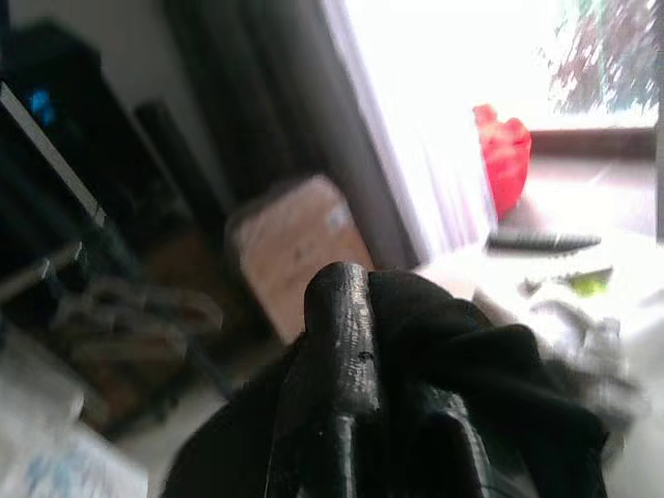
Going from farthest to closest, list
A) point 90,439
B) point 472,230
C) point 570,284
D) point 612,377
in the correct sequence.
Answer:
point 472,230 → point 90,439 → point 570,284 → point 612,377

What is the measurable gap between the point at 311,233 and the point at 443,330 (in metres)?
1.13

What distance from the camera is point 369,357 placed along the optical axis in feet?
0.22

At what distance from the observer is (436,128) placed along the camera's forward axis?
1016 mm

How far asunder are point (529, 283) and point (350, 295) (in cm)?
64.1

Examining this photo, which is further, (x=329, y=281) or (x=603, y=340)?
(x=603, y=340)

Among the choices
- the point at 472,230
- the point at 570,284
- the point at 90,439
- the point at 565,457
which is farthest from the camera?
the point at 472,230

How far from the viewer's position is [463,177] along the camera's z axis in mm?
1058

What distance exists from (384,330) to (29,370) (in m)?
0.93

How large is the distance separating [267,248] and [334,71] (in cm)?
50.9

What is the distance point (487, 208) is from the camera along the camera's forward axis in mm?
1069

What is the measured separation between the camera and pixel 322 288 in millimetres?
89

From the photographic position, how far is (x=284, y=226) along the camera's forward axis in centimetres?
115.1

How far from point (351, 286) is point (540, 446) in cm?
4.2

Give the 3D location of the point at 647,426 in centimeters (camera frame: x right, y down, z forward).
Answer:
(32.1, 18.3, 42.7)

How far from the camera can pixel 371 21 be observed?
3.239ft

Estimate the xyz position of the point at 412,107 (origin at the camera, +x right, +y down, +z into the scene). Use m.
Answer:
(0.191, -0.347, 1.030)

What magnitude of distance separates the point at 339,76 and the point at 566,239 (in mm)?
729

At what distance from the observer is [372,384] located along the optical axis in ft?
0.20

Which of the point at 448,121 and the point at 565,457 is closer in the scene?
the point at 565,457

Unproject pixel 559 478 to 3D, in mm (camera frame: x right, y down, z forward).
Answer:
(34, 35, 63)

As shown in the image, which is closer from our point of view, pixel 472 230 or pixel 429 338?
pixel 429 338

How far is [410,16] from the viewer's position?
921 mm
